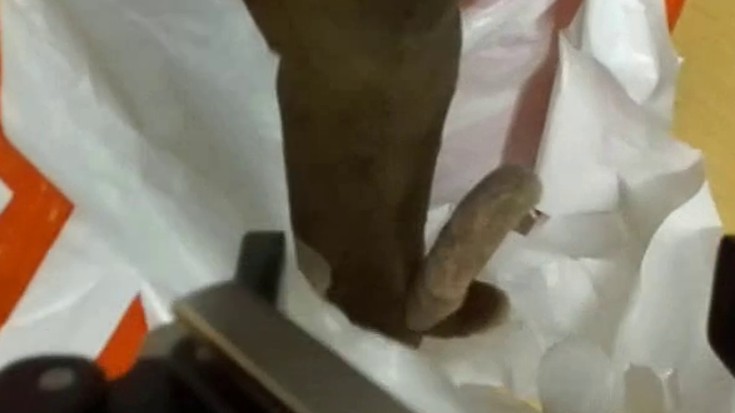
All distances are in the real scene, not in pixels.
Q: How far does the point at <728, 287> sit from the point at <532, 66>?
A: 16.5 centimetres
Q: How far does the point at <619, 5> sit from the point at <226, 329>?
A: 21.7 centimetres
Q: How far does the point at <595, 103> sit from the point at <725, 217>?
A: 17.7 centimetres
Q: I want to know how far the point at <569, 4> is from the camera.
A: 30.8 centimetres
Q: How far away from the viewer does the point at <532, 66> sit?
A: 31.7 centimetres
Q: Verify: the point at <595, 103> has smaller depth from the camera than the point at <725, 217>.
A: yes
Q: Which sits closer to the camera, the point at <728, 287> or the point at <226, 329>, in this frame?
A: the point at <226, 329>
Q: Give the depth of the point at <619, 5> relative to the camera.
A: 29.4 centimetres
